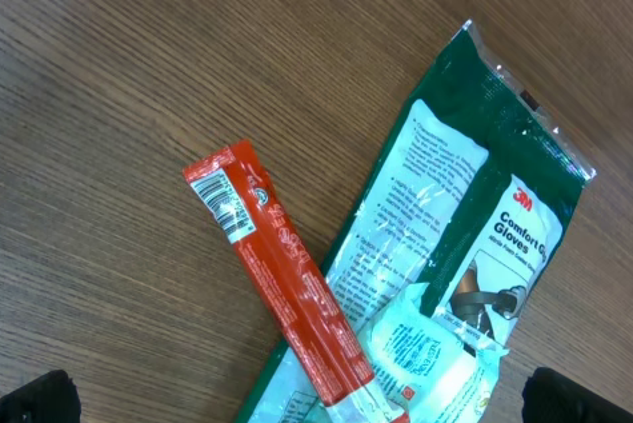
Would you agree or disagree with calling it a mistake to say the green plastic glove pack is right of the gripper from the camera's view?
disagree
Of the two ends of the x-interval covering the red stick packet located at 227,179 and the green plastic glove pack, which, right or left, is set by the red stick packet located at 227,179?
left
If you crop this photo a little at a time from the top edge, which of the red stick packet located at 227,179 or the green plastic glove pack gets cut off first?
the red stick packet
